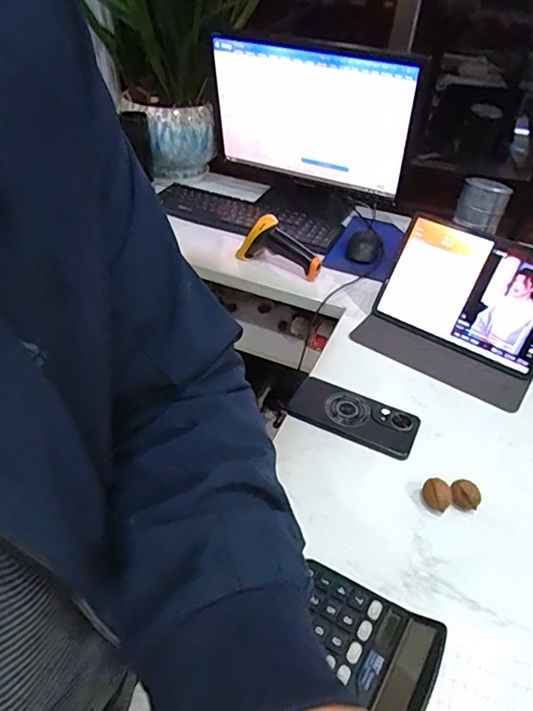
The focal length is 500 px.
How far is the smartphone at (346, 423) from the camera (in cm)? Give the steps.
Edge pixels: (293, 395), (414, 440)
Real size parallel to the image plane ≈ 16.9 cm
Size in the image = √((414 - 293)² + (440 - 395)²) = 129 px
Distance = focal length × real size / size in the image = 500 × 16.9 / 129 = 65.5 cm
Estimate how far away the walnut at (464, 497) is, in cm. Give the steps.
Edge pixels: (465, 479), (465, 511)
Real size parallel to the image plane ≈ 3.7 cm
Size in the image = 511 - 479 = 32 px
Distance = focal length × real size / size in the image = 500 × 3.7 / 32 = 57.8 cm
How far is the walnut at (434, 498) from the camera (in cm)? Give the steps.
Edge pixels: (436, 477), (436, 513)
Real size parallel to the image plane ≈ 4.0 cm
Size in the image = 513 - 477 = 36 px
Distance = focal length × real size / size in the image = 500 × 4.0 / 36 = 55.6 cm
